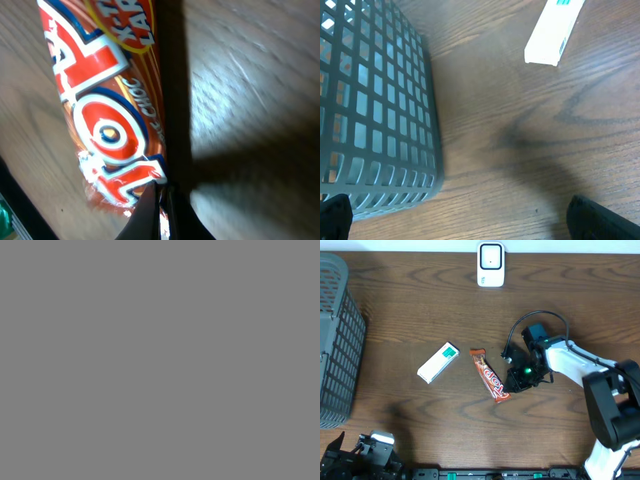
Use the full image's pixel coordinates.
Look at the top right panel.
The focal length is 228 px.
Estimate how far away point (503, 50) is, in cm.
39.0
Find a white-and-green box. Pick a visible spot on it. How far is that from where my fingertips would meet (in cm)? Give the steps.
Where the fingertips would meet: at (454, 206), depth ≈ 9.5 cm
White-and-green box: at (554, 31), depth ≈ 33.6 cm
Ahead = object depth - fingertip depth = 33.6 - 9.5 = 24.1 cm
Right of the fingertips ≈ 14.5 cm
Down from the fingertips ≈ -17.4 cm
Straight-line distance = √(ahead² + right² + down²) = √(24.1² + 14.5² + (-17.4)²) = 33.1 cm
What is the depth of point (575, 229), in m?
0.09
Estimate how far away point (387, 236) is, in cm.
38.8
